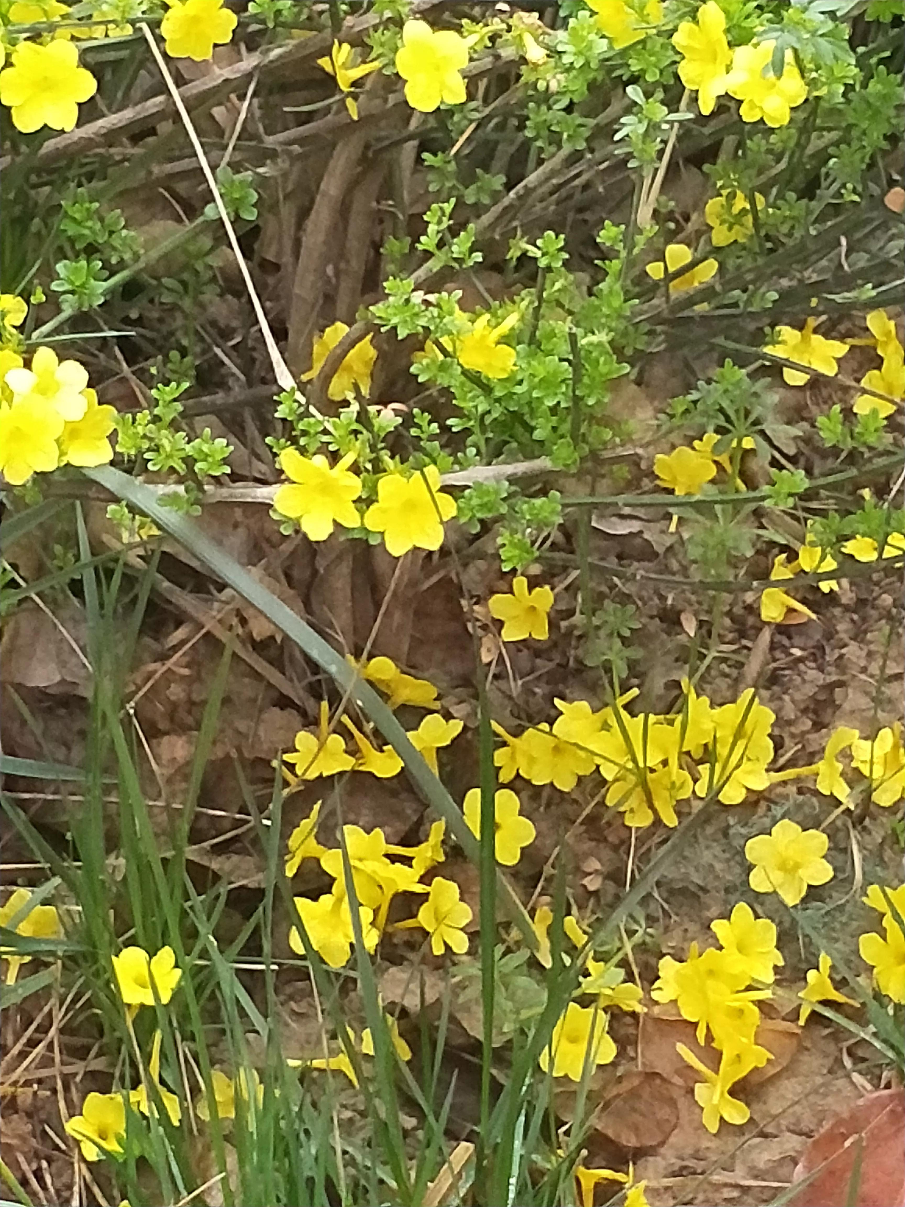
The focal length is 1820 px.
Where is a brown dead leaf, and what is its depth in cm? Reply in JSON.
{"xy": [638, 1112], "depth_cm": 56.3}
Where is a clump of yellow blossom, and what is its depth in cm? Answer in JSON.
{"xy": [431, 65], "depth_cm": 49.5}
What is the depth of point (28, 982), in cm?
56.2
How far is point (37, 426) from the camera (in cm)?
48.0
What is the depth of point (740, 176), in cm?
56.5
